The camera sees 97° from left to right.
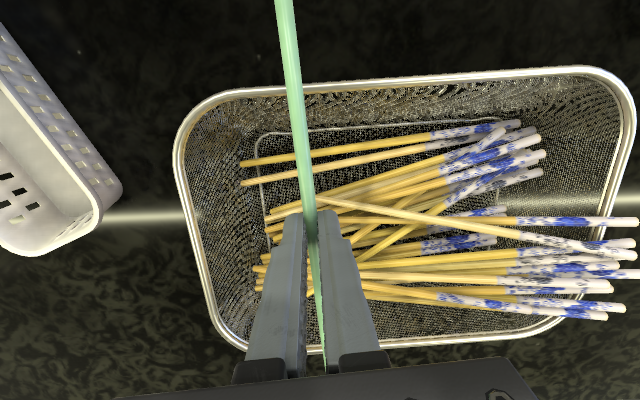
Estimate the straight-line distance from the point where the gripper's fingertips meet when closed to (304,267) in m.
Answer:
0.051

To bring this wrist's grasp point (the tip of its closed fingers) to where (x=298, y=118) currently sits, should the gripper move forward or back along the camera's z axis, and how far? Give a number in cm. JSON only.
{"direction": "back", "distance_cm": 3.1}

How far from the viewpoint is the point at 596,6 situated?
249 millimetres

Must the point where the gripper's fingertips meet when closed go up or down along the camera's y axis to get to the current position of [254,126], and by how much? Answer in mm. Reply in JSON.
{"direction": "up", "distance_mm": 80}

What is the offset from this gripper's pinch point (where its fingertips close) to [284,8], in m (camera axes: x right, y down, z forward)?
(-0.010, -0.096, -0.047)

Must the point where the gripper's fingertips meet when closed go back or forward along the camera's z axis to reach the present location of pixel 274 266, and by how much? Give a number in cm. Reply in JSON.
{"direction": "back", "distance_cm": 5.4}

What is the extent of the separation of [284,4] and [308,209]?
0.094 m

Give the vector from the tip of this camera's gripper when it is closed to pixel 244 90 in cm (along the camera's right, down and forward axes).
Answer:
(-4.5, -8.6, 1.9)

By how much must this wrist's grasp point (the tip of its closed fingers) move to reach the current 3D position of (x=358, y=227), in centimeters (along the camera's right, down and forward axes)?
(4.4, 1.4, 12.2)

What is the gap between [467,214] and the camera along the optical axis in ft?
0.961

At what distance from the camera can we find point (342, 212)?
0.271m

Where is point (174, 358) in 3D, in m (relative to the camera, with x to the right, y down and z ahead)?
(-0.192, 0.209, 0.375)

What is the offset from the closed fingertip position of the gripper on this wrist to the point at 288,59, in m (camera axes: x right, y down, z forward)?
(-0.009, -0.077, -0.040)

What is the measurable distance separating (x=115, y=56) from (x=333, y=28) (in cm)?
19.3

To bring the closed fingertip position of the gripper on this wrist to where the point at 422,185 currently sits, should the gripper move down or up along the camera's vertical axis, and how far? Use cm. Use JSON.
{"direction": "up", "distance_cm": 2.8}

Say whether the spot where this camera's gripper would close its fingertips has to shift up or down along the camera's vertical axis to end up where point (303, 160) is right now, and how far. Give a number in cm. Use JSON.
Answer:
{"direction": "up", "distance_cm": 3.4}

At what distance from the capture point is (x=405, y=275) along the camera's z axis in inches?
10.39

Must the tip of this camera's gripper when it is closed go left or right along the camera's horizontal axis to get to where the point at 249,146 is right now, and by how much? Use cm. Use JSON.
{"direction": "left", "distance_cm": 6.5}

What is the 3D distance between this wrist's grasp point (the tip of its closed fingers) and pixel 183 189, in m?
0.107
